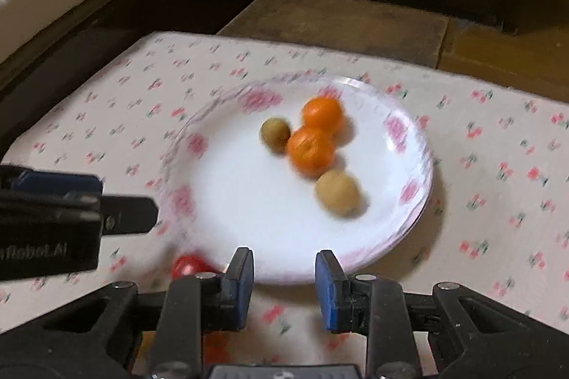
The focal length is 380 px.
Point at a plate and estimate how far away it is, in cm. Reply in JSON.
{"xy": [232, 193], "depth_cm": 27.5}
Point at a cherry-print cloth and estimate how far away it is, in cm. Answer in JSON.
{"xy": [534, 216], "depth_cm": 23.3}
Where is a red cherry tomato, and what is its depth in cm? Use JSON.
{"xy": [189, 263], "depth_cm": 22.1}
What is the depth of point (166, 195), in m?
0.248
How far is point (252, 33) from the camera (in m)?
0.459
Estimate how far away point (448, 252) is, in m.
0.229
